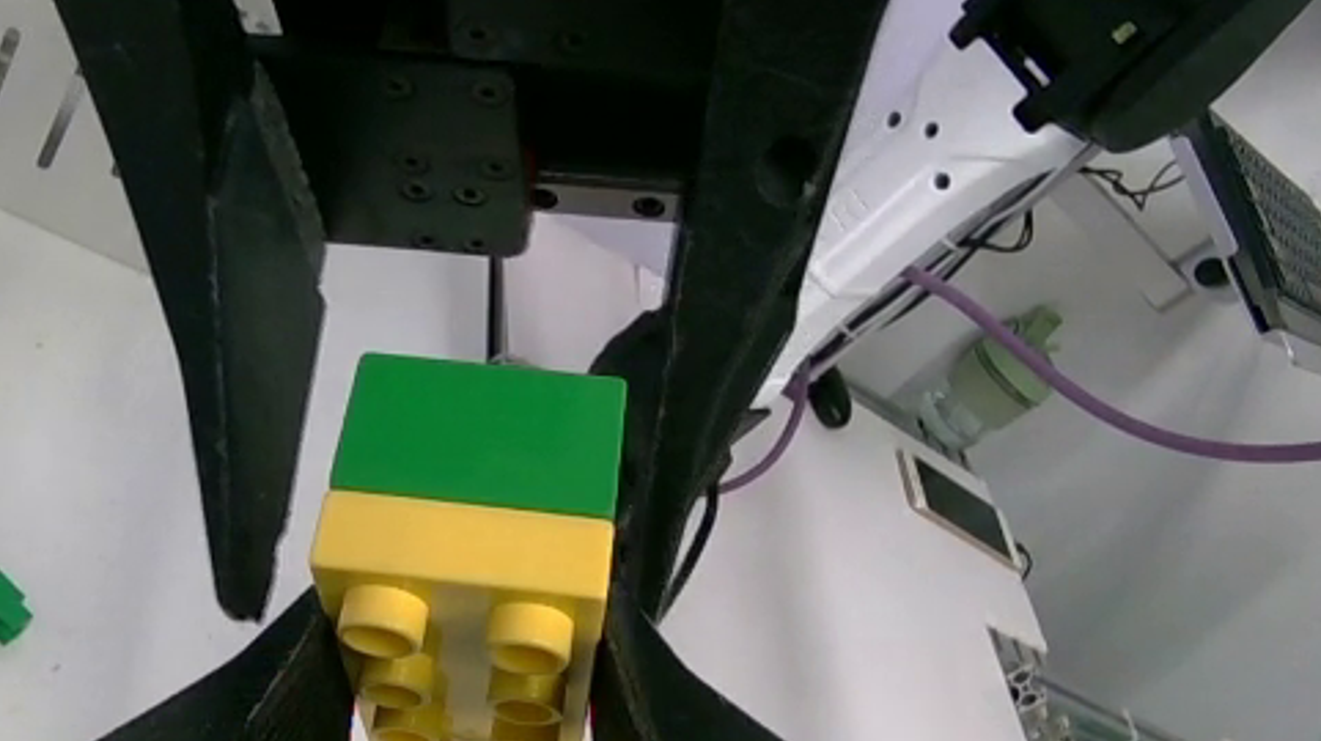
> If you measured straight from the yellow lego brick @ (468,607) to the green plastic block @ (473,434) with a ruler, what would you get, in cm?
1.9 cm
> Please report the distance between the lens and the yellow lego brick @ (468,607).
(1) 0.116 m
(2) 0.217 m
1
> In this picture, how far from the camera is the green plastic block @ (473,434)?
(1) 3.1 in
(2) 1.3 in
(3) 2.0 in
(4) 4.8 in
4
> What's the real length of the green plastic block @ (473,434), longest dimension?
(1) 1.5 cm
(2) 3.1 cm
2
